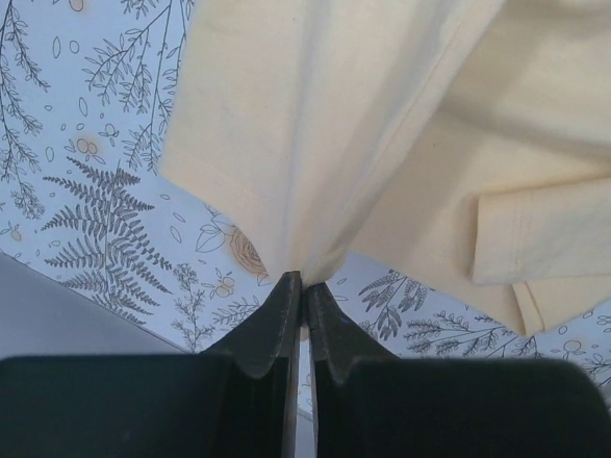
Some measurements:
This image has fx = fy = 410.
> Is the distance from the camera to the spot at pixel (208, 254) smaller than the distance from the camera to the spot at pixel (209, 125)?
No.
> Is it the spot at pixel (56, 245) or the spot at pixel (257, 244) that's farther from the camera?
The spot at pixel (56, 245).
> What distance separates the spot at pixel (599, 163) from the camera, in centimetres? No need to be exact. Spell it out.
Nineteen centimetres.
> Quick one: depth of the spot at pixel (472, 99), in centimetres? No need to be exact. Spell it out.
Nineteen centimetres.
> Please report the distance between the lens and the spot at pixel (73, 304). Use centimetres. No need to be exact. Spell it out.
Thirty-two centimetres.
